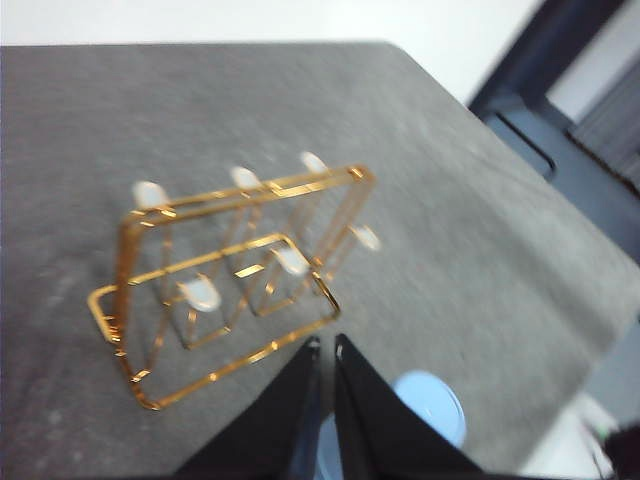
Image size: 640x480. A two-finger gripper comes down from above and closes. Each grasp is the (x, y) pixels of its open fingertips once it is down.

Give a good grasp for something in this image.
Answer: [[227, 200], [266, 234]]

